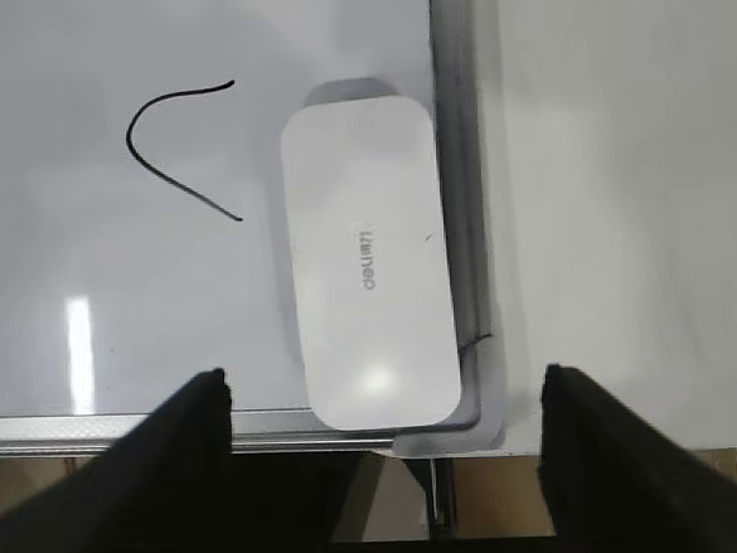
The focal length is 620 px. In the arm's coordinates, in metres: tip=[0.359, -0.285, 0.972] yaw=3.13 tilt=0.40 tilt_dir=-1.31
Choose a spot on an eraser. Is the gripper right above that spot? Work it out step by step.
Eraser: at (369, 258)
Where the gripper would land: (409, 332)
Offset right in the picture: about -0.015 m
Offset up in the picture: about 0.028 m
Picture right, in the arm's axes = (cos(yaw), sin(yaw)) = (cos(3.13), sin(3.13)) = (-1.000, 0.012)
Picture up, in the arm's axes = (-sin(yaw), cos(yaw)) = (-0.012, -1.000)
Move = offset right * picture right + offset up * picture up = -0.015 * (-1.000, 0.012) + 0.028 * (-0.012, -1.000) = (0.015, -0.028) m
New position = tip + move = (0.359, -0.285) + (0.015, -0.028) = (0.374, -0.313) m
Distance to move = sqrt(0.015^2 + (-0.028)^2) = 0.032 m
Lined up (within 0.02 m)? 0.032 >= 0.02, so no
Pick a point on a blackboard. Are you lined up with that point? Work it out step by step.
Blackboard: at (58, 151)
Where the gripper would land: (409, 332)
Offset right in the picture: about -0.163 m
Offset up in the picture: about 0.076 m
Picture right, in the arm's axes = (cos(yaw), sin(yaw)) = (cos(3.13), sin(3.13)) = (-1.000, 0.012)
Picture up, in the arm's axes = (-sin(yaw), cos(yaw)) = (-0.012, -1.000)
Move = offset right * picture right + offset up * picture up = -0.163 * (-1.000, 0.012) + 0.076 * (-0.012, -1.000) = (0.162, -0.078) m
New position = tip + move = (0.359, -0.285) + (0.162, -0.078) = (0.521, -0.363) m
Distance to move = sqrt(0.162^2 + (-0.078)^2) = 0.180 m
Lined up (within 0.02 m)? 0.180 >= 0.02, so no
